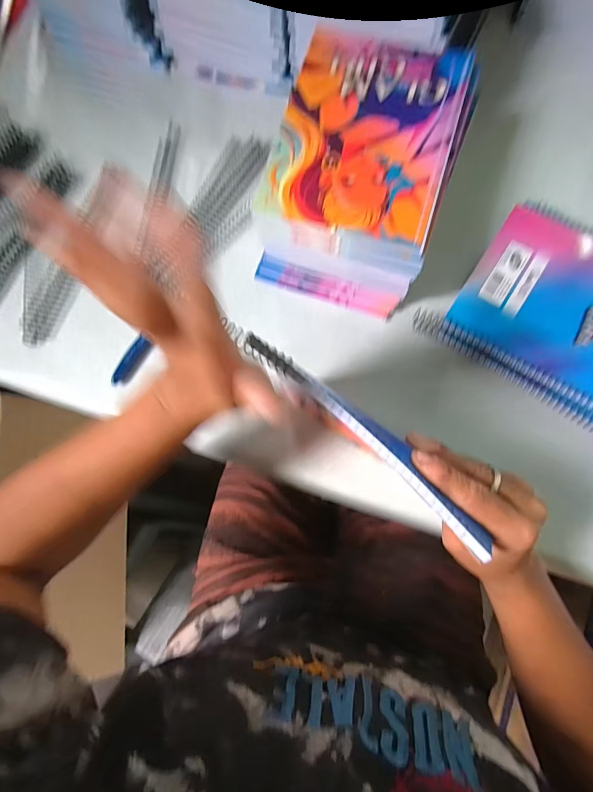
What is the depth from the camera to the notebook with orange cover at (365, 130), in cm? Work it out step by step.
Opposite edges: (397, 45), (331, 254)
Real size parallel to the image plane ~ 18.9 cm
Size in the image = sqrt((397 - 331)**2 + (254 - 45)**2) = 219 px
Focal length ~ 380 px
Distance = focal length * real size / size in the image = 380 * 18.9 / 219 = 32.8 cm
